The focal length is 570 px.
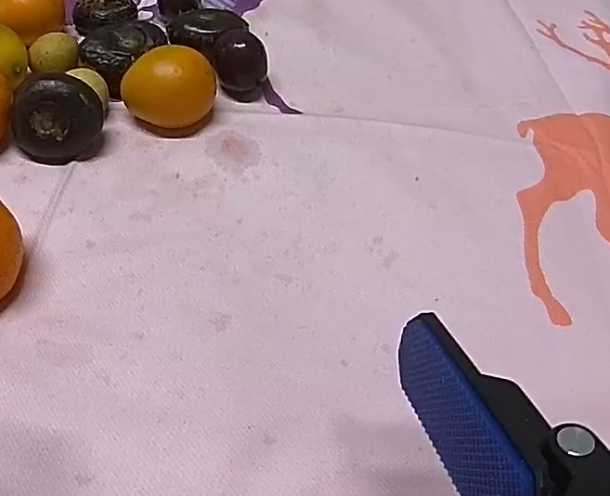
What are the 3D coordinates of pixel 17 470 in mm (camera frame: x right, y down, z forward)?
(-74, 64, 134)

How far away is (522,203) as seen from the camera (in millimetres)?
241

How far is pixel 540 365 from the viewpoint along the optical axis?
19.4 cm

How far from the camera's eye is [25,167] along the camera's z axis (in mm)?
215

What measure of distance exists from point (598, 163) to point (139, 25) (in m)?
0.24

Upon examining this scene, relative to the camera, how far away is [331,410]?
169 millimetres

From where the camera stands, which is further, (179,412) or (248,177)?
(248,177)

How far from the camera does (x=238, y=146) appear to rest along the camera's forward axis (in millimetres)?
240

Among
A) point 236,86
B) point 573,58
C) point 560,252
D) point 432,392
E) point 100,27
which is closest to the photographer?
point 432,392

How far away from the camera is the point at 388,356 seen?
186 mm

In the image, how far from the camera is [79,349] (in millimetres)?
168

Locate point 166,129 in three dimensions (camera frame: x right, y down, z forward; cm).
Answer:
(-6.1, -5.2, 24.3)

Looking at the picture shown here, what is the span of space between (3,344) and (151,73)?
0.13m

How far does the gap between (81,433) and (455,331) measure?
5.00 inches

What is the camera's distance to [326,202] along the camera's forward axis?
0.744 feet

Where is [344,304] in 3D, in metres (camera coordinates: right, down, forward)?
(0.014, 0.019, 0.198)

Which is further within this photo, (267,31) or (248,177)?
(267,31)

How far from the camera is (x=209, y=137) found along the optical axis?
0.793ft

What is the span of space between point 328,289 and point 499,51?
0.21m

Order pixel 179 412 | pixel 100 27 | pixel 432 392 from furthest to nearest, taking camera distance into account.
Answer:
pixel 100 27
pixel 179 412
pixel 432 392

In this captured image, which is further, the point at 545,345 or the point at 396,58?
the point at 396,58

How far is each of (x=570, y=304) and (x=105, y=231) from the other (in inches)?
7.23
